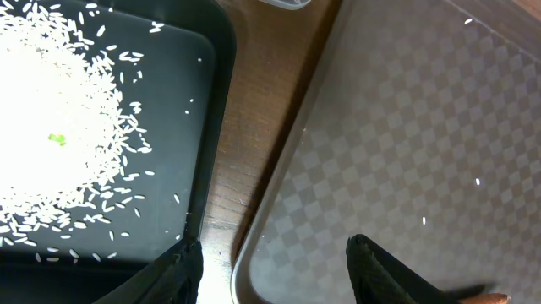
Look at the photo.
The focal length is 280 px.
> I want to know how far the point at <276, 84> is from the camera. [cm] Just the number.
19.3
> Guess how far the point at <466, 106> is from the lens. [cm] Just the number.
22.8
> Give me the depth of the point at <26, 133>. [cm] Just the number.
16.2
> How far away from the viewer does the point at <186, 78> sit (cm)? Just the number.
17.8
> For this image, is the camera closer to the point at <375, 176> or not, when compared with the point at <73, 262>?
No
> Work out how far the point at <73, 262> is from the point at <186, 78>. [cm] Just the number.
14.2
